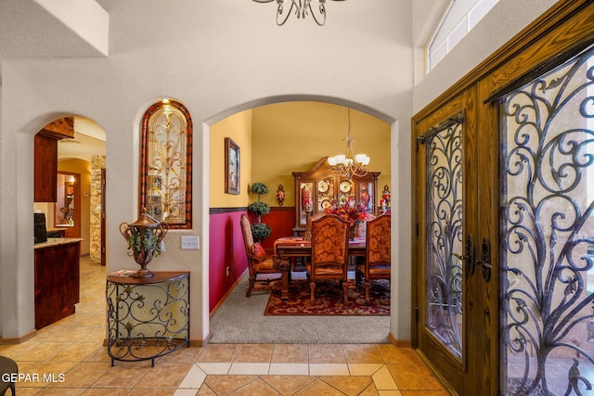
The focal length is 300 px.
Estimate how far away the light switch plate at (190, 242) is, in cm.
290.2
